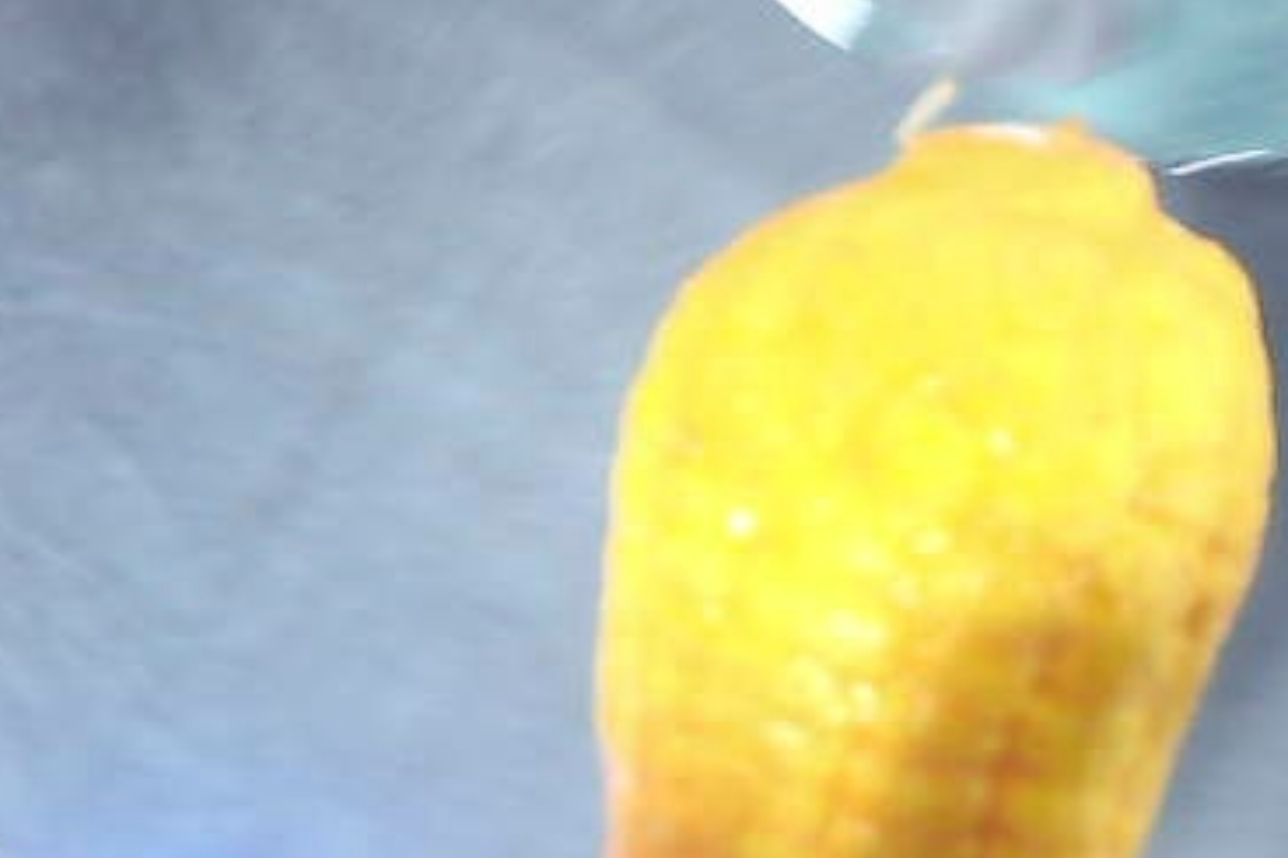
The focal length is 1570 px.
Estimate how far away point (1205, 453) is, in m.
0.09
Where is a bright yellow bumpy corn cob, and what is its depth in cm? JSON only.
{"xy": [943, 474], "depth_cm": 8.7}
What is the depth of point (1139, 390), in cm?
9.0
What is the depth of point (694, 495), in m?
0.09
